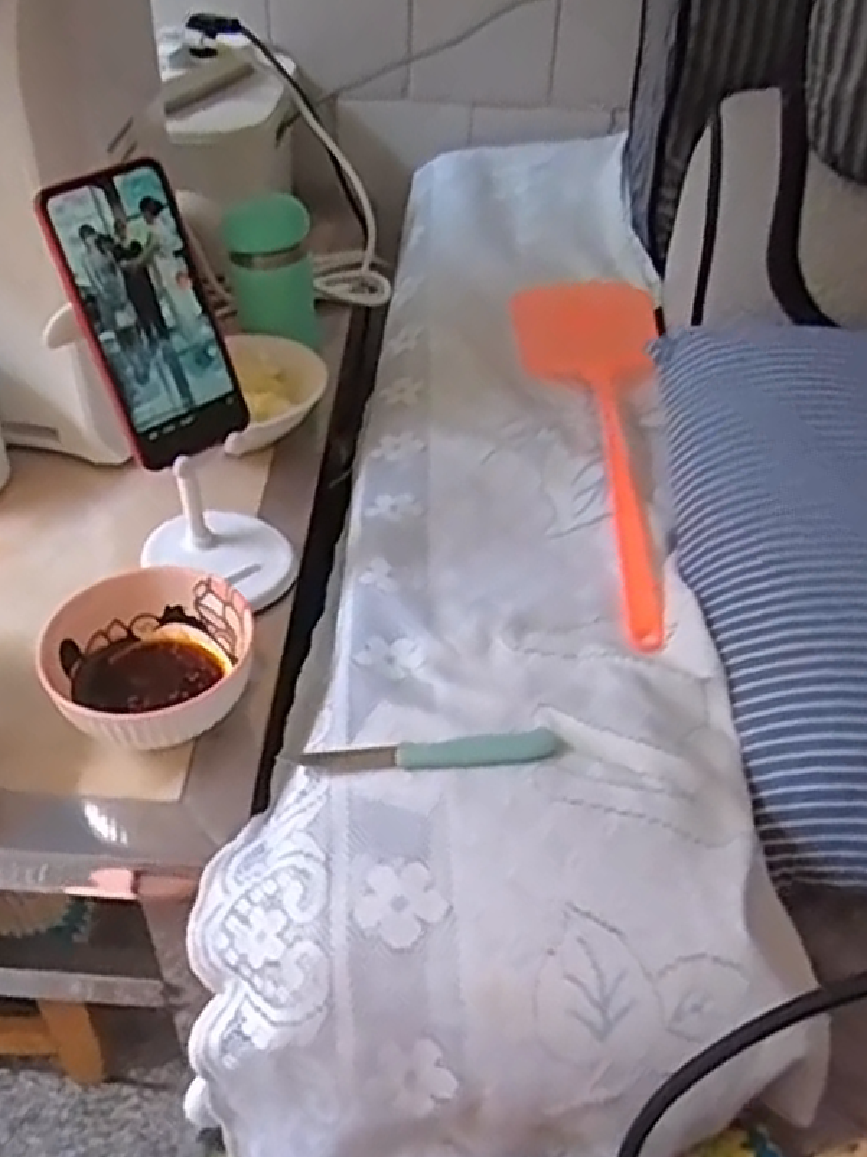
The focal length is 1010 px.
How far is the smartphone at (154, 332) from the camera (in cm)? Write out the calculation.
Opposite edges: (94, 173), (192, 457)
Actual size across the view ≈ 17.1 cm
Size in the image = √((192 - 94)² + (457 - 173)²) = 300 px
Distance from the camera = focal length · actual size / size in the image = 1010 · 17.1 / 300 = 57.6 cm
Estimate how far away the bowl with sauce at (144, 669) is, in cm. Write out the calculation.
Opposite edges: (36, 657), (252, 657)
Actual size across the view ≈ 12.2 cm
Size in the image = 252 - 36 = 216 px
Distance from the camera = focal length · actual size / size in the image = 1010 · 12.2 / 216 = 57.0 cm
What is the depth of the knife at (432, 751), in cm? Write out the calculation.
Opposite edges: (298, 764), (559, 736)
Actual size across the view ≈ 13.6 cm
Size in the image = √((559 - 298)² + (764 - 736)²) = 262 px
Distance from the camera = focal length · actual size / size in the image = 1010 · 13.6 / 262 = 52.4 cm
